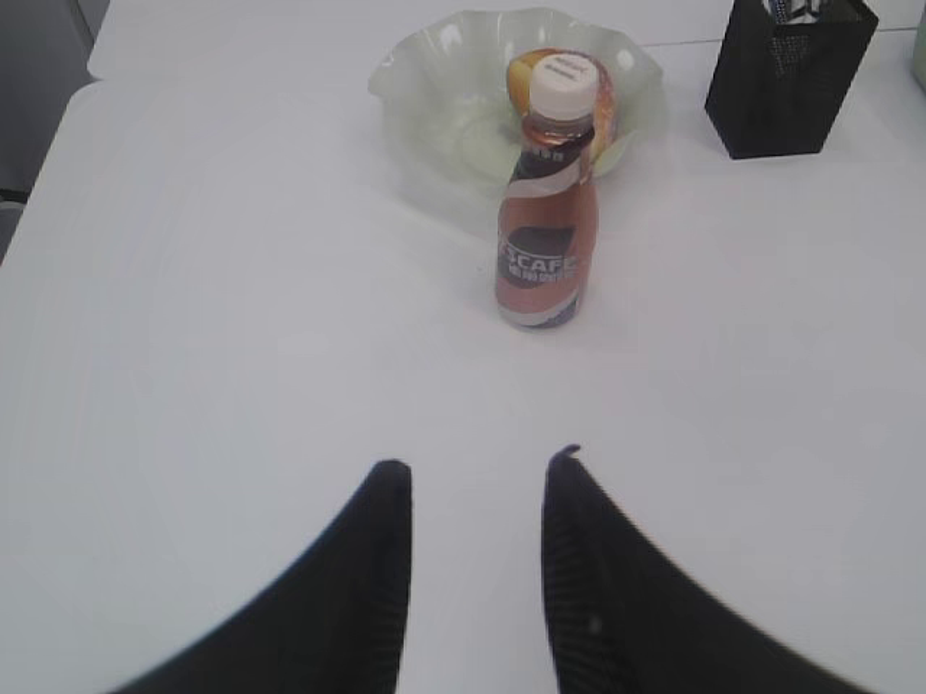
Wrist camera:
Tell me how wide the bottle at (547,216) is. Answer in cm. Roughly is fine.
5 cm
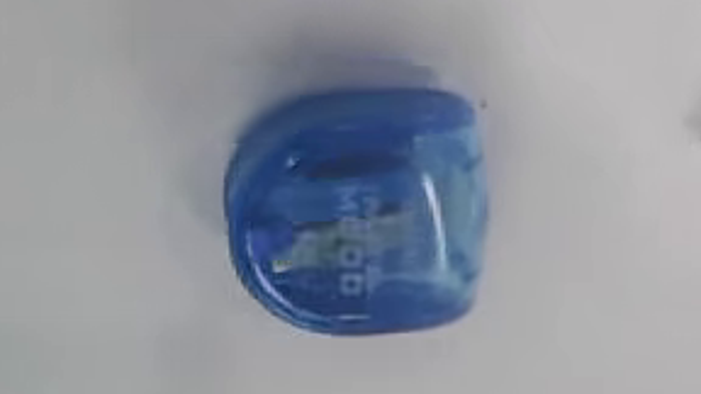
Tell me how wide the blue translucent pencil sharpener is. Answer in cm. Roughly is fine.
4 cm
